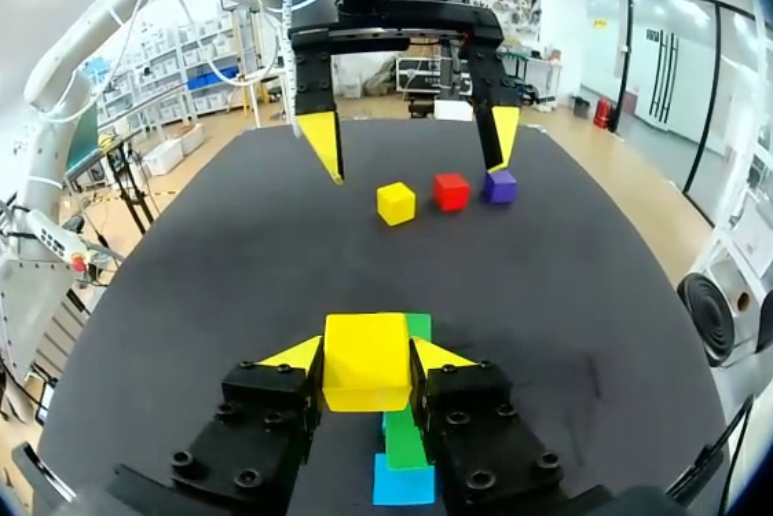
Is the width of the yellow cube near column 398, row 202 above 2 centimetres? yes
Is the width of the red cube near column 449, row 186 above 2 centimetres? yes
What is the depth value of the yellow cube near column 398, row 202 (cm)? about 29.5 centimetres
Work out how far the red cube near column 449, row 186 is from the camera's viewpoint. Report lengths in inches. about 12.2 inches
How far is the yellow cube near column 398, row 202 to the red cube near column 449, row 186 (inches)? about 2.5 inches
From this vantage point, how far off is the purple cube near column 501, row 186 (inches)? about 12.5 inches
